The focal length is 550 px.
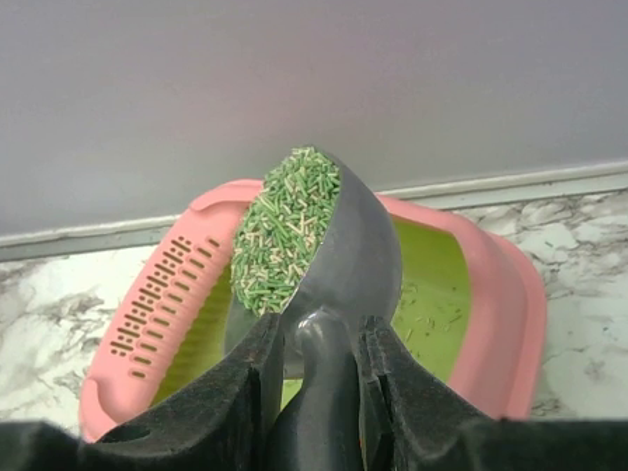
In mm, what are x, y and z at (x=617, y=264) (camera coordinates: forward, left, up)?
(438, -250, -23)

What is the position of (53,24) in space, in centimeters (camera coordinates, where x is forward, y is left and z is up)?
(44.9, 20.3, 16.5)

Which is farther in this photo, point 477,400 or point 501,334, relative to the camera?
point 501,334

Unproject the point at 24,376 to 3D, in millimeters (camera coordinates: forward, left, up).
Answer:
(652, 336, -164)

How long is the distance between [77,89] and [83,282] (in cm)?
27.0

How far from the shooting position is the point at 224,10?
41.4 cm

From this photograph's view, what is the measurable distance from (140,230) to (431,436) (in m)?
0.674

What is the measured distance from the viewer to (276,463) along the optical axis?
0.117 metres

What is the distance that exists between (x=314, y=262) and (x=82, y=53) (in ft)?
1.258

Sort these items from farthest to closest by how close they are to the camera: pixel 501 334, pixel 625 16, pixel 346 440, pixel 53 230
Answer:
pixel 53 230, pixel 625 16, pixel 501 334, pixel 346 440

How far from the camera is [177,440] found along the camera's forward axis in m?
0.071

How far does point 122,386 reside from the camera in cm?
46.7

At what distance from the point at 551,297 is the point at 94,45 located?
42.8 centimetres

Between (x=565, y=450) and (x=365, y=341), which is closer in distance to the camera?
(x=565, y=450)

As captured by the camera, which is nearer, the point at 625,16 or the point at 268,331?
the point at 268,331

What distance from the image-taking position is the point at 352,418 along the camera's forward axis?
13.0 cm

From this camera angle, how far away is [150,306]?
500 millimetres

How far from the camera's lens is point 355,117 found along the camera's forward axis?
0.493m

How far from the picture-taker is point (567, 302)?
43.9 cm

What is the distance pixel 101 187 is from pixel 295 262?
0.519 m

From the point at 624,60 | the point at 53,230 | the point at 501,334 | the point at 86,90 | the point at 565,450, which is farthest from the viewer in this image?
the point at 53,230

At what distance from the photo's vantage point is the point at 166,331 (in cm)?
48.7

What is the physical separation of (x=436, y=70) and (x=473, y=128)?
7.5cm
